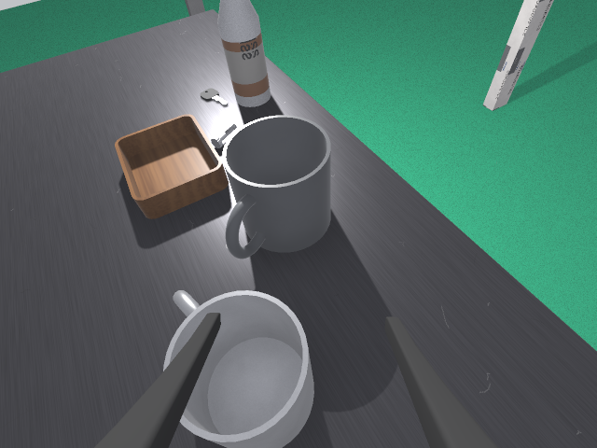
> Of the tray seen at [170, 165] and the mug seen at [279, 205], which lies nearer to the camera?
The mug is in front.
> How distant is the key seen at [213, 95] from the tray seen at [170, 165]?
My estimate is 5.6 inches.
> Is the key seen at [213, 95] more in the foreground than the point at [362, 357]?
Nope
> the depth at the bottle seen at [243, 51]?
Looks like 16.0 inches.
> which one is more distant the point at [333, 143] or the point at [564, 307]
The point at [564, 307] is deeper.
